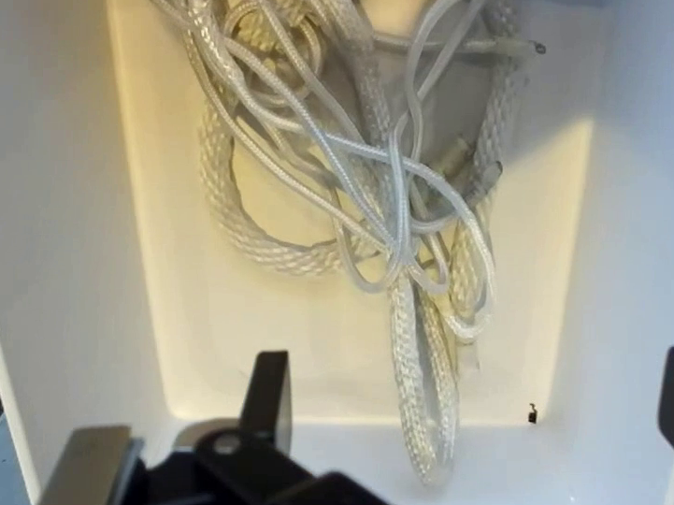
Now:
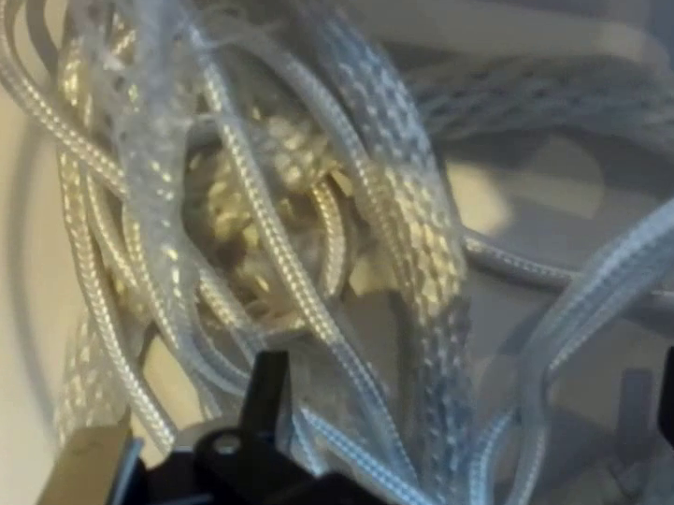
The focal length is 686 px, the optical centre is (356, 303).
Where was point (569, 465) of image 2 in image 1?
[452, 151]
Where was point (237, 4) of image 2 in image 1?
out of view
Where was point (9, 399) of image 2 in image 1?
[174, 181]
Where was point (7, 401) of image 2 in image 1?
[173, 183]
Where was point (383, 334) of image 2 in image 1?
[351, 102]
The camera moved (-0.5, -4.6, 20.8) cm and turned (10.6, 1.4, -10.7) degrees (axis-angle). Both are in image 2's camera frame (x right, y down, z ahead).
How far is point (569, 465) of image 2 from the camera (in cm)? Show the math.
Same point in image 1: (452, 151)
Lens distortion: small
Corrected for the turn = (452, 151) rotated by (-10.6, -1.4, 10.7) degrees = (447, 298)
Parallax in y = 298 - 465 = -167 px
Pixels from centre = 298 - 303 = -5 px
Depth = (focal length * move down - pixels from centre * move ahead) / parallax = (686 * (-4.6) - (-5) * 20.8) / (-167) = (-3155.6 - (-104)) / (-167) = -3051.6 / (-167) = 18.3 cm
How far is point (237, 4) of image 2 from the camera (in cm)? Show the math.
Same point in image 1: out of view, so can't triangulate
Depth ≈ 16.0 cm
